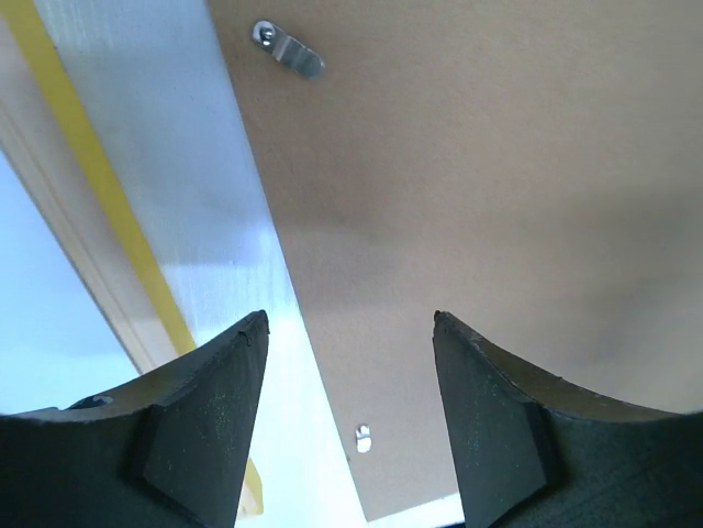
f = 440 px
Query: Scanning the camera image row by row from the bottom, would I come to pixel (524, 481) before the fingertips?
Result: Yes.
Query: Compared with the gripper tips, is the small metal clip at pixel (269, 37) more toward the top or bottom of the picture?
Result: The small metal clip at pixel (269, 37) is nearer the top of the picture than the gripper tips.
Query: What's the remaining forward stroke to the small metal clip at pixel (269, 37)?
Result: About 0.044 m along the axis.
